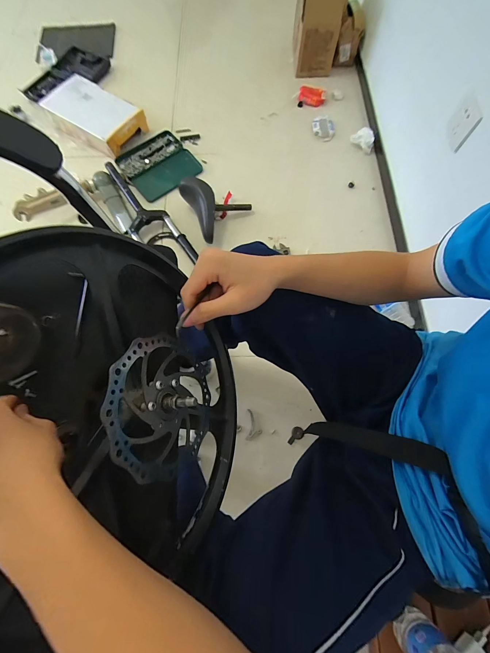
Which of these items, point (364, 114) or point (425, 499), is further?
point (364, 114)

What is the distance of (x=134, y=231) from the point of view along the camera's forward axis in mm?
913

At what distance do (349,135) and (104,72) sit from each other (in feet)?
3.621

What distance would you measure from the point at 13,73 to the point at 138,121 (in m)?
0.808

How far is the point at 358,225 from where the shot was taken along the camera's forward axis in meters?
0.972

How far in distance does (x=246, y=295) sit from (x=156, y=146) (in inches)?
41.95

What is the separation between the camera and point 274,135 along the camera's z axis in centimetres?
108.4

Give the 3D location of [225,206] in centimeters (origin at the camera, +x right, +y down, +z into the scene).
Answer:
(-6.6, -40.3, 94.5)

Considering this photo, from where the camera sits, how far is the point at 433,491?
364mm

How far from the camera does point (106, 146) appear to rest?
1033 millimetres

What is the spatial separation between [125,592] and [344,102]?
4.856ft

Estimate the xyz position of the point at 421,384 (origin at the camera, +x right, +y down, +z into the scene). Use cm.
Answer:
(25.7, 8.5, 41.0)

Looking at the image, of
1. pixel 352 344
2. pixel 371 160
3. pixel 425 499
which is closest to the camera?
pixel 425 499

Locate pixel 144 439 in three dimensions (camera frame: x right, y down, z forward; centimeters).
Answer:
(-9.8, 11.1, 27.5)

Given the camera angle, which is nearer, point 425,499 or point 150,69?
point 425,499

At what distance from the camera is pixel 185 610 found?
7.54 inches

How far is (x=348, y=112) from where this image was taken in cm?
109.0

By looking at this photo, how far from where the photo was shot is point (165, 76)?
132.4 cm

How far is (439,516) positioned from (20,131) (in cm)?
65.2

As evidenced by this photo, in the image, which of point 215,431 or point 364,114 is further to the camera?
point 364,114

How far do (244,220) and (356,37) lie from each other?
882 mm

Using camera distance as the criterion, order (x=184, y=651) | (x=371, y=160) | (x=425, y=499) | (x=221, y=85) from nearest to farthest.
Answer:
1. (x=184, y=651)
2. (x=425, y=499)
3. (x=371, y=160)
4. (x=221, y=85)

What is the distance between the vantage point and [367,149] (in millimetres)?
1041
